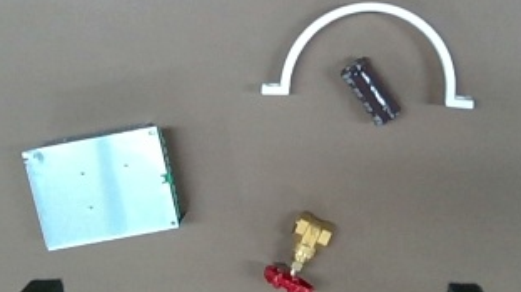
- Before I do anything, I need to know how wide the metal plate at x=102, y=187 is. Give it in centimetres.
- The metal plate at x=102, y=187: about 13.1 cm.
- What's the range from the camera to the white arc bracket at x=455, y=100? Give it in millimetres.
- It's about 601 mm away.
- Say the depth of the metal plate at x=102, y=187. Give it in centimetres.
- Estimated at 60.1 cm.
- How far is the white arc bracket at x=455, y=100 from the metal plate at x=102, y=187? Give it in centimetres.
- About 33.7 cm, straight-line.
